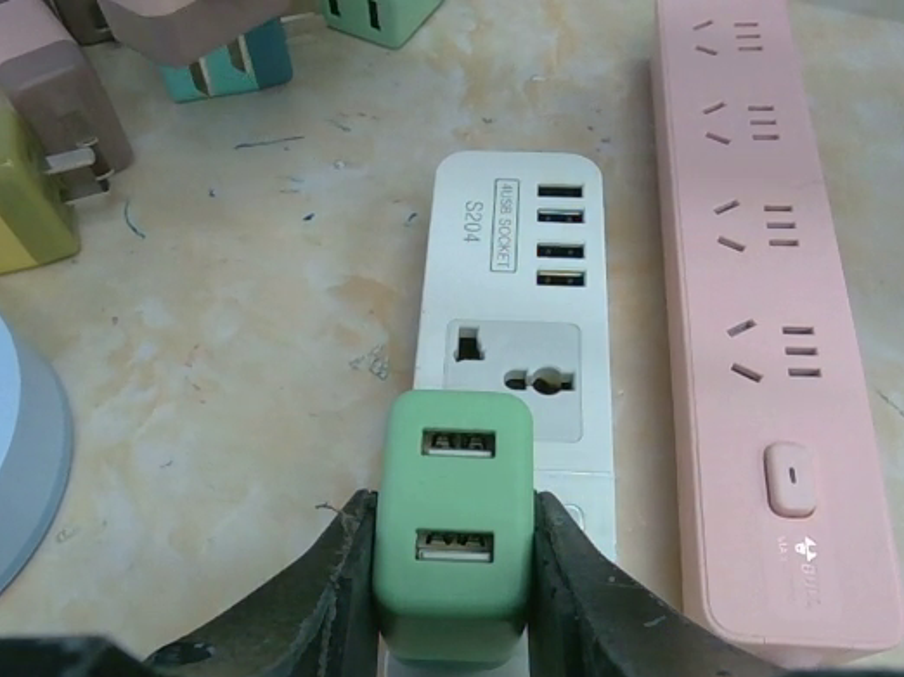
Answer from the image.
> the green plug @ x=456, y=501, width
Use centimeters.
Close to 2.5 centimeters.
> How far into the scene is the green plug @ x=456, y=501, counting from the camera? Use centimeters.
The green plug @ x=456, y=501 sits about 12.0 centimeters away.
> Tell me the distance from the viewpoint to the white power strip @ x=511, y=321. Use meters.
Close to 0.193 meters.
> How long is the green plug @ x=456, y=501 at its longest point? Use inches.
It's 1.8 inches long.
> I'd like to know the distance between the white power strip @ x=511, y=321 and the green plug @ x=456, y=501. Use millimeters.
It comes to 83 millimeters.
